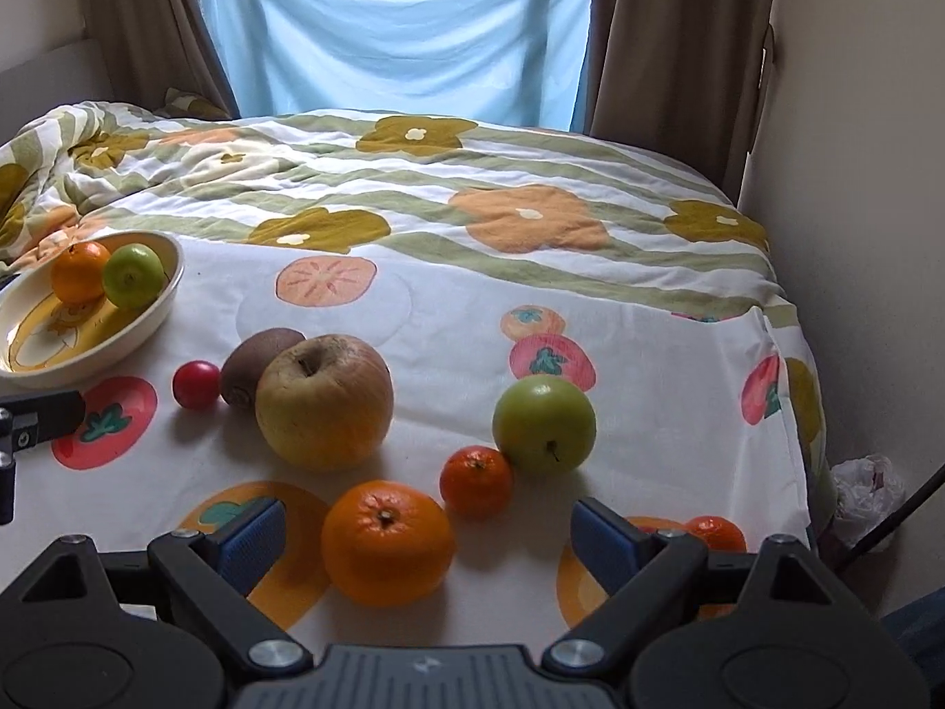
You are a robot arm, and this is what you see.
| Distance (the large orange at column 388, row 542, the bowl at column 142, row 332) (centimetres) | 24 |
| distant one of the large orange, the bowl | bowl |
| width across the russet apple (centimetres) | 7 |
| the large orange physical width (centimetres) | 6 |
